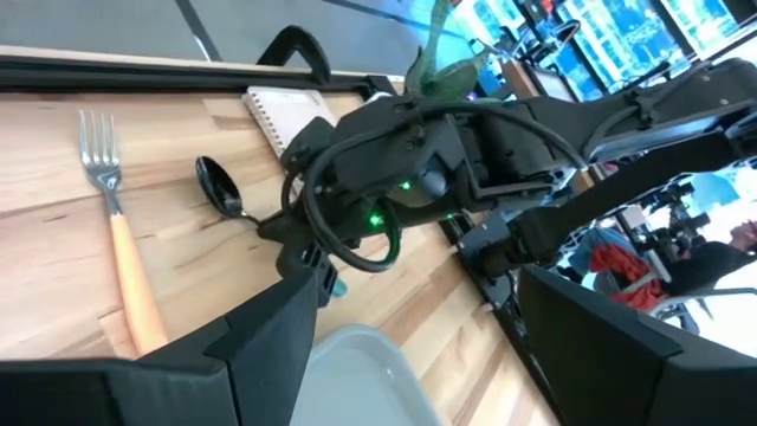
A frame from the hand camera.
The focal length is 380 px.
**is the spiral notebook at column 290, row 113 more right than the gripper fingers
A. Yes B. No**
B

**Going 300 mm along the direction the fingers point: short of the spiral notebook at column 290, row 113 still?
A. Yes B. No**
A

